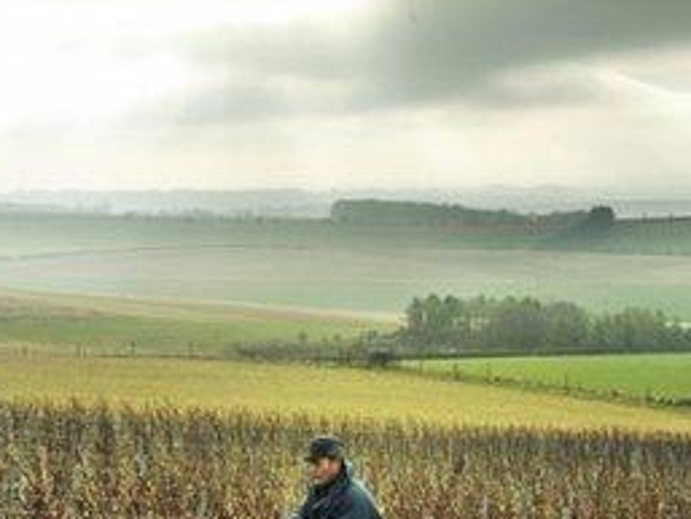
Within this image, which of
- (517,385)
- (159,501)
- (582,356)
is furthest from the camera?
(582,356)

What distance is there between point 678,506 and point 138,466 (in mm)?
9023

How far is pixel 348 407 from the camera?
2037 inches

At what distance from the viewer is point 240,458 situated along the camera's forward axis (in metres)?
26.2

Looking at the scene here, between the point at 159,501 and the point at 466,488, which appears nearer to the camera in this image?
the point at 159,501

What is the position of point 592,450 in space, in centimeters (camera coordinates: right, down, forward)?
(695, 539, 3565)

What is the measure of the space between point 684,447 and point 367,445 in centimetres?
1139

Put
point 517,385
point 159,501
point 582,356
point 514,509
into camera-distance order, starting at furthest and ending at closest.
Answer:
1. point 582,356
2. point 517,385
3. point 514,509
4. point 159,501

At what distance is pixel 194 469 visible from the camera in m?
21.0

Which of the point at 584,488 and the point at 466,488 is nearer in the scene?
the point at 466,488

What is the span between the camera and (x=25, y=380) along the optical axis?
5659 cm

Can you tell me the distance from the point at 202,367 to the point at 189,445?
40763 millimetres

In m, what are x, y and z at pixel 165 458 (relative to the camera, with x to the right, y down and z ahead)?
(-3.72, 4.11, 25.68)

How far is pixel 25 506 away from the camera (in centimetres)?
1583

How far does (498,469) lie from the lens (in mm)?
29953

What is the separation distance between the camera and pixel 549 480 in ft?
88.9

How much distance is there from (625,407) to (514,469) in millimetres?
30798

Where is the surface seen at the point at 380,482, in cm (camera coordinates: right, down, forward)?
(65, 417, 2341)

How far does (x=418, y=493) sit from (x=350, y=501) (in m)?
11.8

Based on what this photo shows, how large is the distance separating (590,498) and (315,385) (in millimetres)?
40320

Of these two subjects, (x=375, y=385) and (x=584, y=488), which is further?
(x=375, y=385)

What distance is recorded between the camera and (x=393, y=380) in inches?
2587

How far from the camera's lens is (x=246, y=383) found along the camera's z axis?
6094 centimetres
